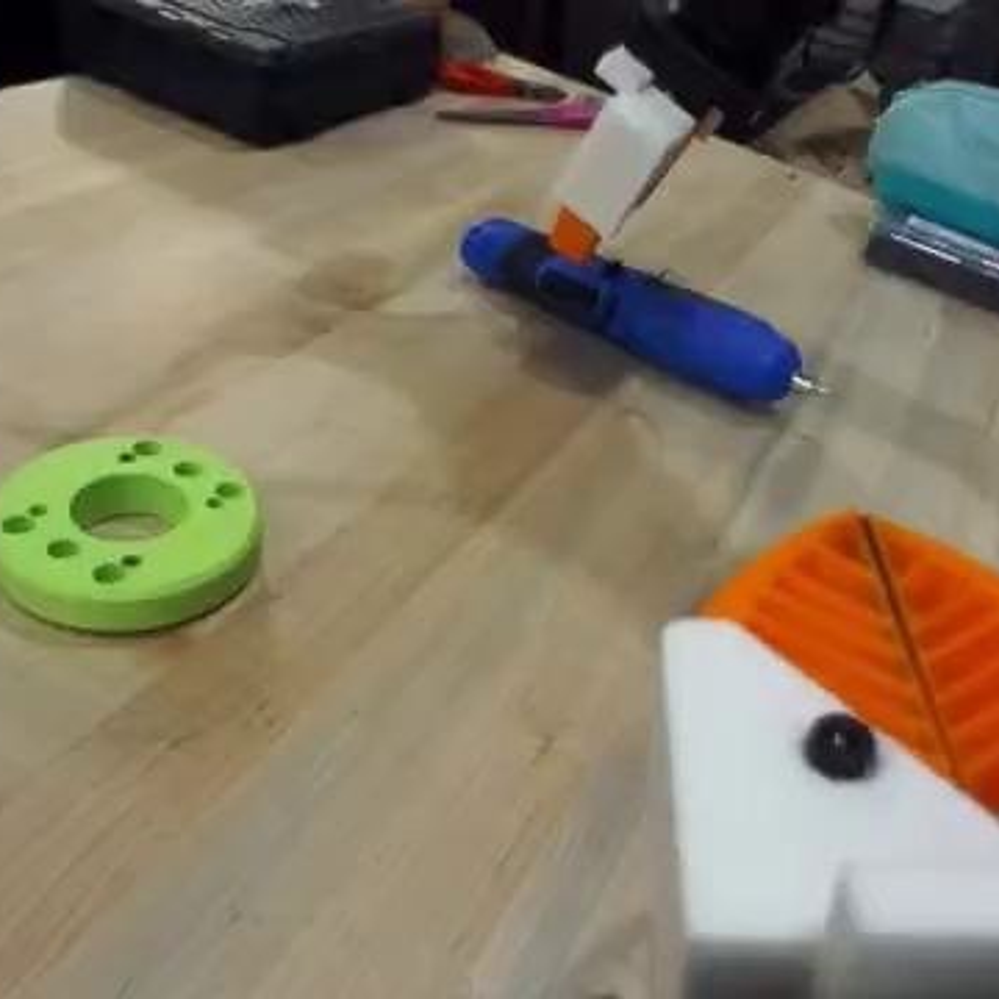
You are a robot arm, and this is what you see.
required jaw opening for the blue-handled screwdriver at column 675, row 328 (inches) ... 1.7
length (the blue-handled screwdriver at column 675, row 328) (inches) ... 8.9
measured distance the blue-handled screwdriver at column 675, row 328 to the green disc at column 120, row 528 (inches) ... 11.5
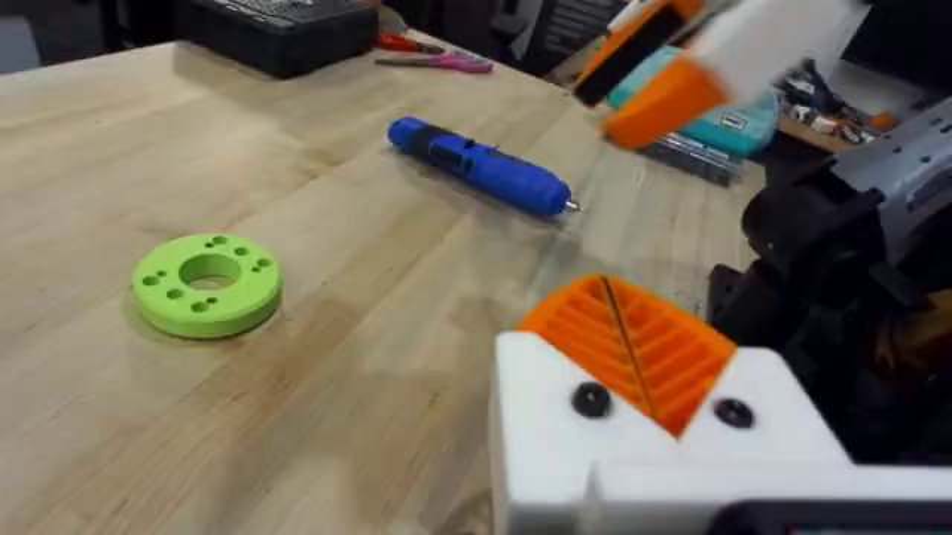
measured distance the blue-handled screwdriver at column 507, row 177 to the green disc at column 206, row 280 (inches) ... 11.6
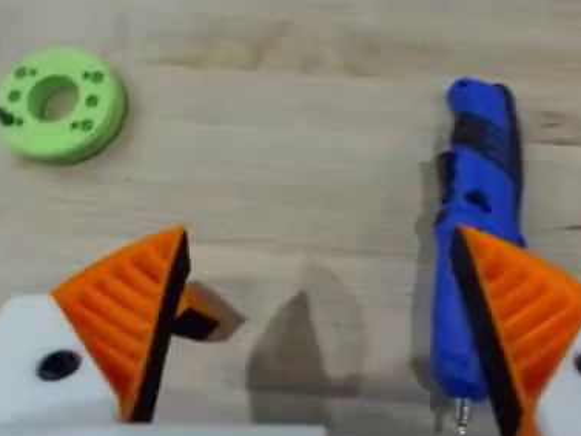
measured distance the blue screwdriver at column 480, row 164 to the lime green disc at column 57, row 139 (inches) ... 11.2
